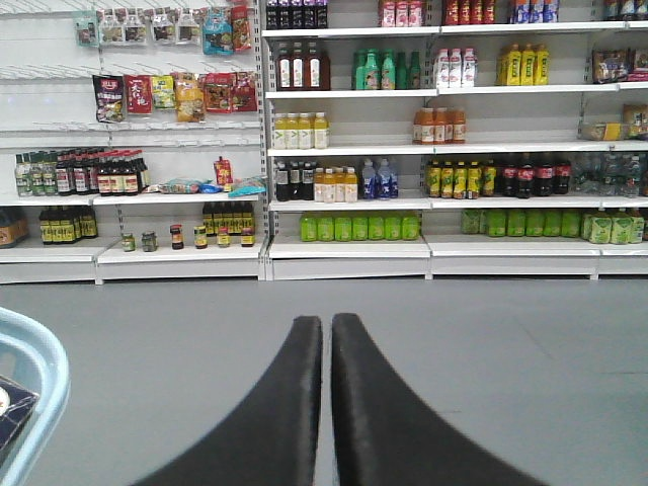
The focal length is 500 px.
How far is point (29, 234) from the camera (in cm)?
307.6
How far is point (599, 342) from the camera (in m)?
2.053
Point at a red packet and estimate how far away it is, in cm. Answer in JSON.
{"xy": [138, 85], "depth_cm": 282.2}
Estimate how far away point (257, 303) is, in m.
2.460
